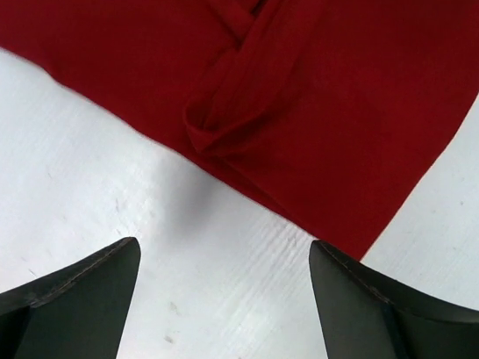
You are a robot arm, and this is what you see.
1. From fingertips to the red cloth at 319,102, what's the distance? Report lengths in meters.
Around 0.149 meters, I'd say.
